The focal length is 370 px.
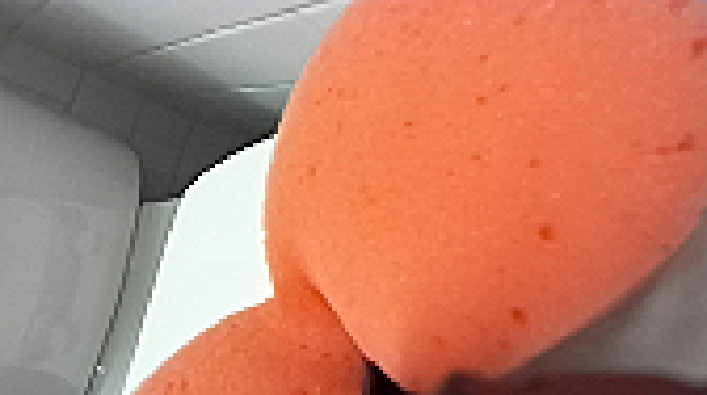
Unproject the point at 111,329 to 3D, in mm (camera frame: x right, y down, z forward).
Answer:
(-237, 132, 373)

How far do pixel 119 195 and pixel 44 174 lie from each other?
6.6 cm

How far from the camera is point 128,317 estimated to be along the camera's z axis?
363 millimetres

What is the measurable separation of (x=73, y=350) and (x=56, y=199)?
0.147m

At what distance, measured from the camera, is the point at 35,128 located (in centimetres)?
35.1

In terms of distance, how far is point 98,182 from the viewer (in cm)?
37.4

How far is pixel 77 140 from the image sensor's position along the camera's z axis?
377 mm

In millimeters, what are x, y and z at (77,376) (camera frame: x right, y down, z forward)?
(-261, 173, 358)

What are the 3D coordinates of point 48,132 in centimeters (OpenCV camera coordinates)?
(-29.0, -6.7, 35.8)

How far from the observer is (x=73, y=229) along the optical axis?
0.350 m

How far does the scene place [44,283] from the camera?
1.088 feet

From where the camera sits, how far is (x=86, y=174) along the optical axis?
36.8 cm

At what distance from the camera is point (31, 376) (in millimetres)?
331

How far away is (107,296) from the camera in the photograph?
0.368 meters
